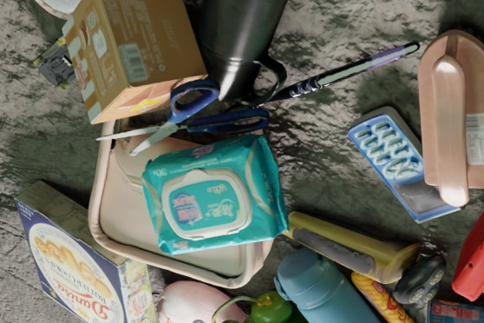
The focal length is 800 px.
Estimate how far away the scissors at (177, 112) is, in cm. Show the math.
Edges: (96, 140), (259, 108)
Actual span across the line of sight ≈ 14.8 cm
Span in the image = sqrt((259 - 96)^2 + (140 - 108)^2) = 166 px
Depth = focal length * actual span / span in the image = 800 * 14.8 / 166 = 71.3 cm
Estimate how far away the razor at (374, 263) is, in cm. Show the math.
Edges: (289, 213), (438, 287)
Actual span across the line of sight ≈ 16.6 cm
Span in the image = sqrt((438 - 289)^2 + (287 - 213)^2) = 166 px
Depth = focal length * actual span / span in the image = 800 * 16.6 / 166 = 80.0 cm
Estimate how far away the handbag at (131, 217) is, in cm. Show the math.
Edges: (92, 185), (272, 243)
Actual span across the line of sight ≈ 19.2 cm
Span in the image = sqrt((272 - 92)^2 + (243 - 185)^2) = 189 px
Depth = focal length * actual span / span in the image = 800 * 19.2 / 189 = 81.3 cm
